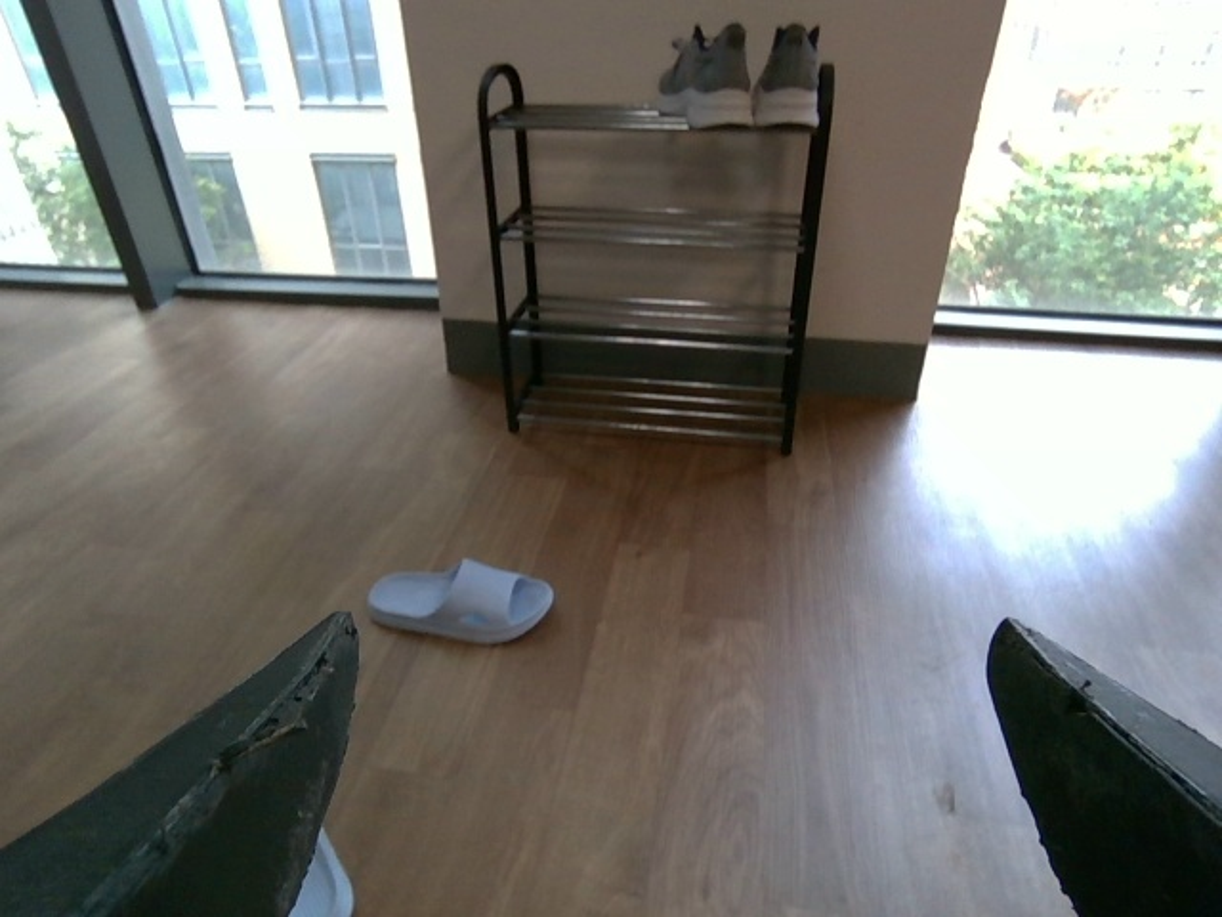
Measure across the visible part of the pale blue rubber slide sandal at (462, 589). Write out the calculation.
Real span ≈ 8.9 cm
Endpoints: (454, 637), (468, 559)
Apparent span = √((468 − 454)² + (637 − 559)²) = 79 px
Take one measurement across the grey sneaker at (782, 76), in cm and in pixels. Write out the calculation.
Real span ≈ 7.2 cm
Endpoints: (760, 76), (816, 76)
Apparent span = 816 − 760 = 56 px
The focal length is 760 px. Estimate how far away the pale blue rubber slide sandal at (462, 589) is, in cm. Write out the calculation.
Distance from the camera = focal length × real span ÷ apparent span = 760 × 8.9 ÷ 79 = 85.6 cm
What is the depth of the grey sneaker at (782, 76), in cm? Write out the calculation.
Distance from the camera = focal length × real span ÷ apparent span = 760 × 7.2 ÷ 56 = 97.7 cm
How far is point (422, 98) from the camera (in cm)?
121.8
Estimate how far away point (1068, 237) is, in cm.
143.3
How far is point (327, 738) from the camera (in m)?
0.088
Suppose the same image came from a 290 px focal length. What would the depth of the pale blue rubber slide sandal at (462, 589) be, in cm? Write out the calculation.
Distance from the camera = focal length × real span ÷ apparent span = 290 × 8.9 ÷ 79 = 32.7 cm
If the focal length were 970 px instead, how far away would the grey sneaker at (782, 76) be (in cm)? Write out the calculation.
Distance from the camera = focal length × real span ÷ apparent span = 970 × 7.2 ÷ 56 = 124.7 cm
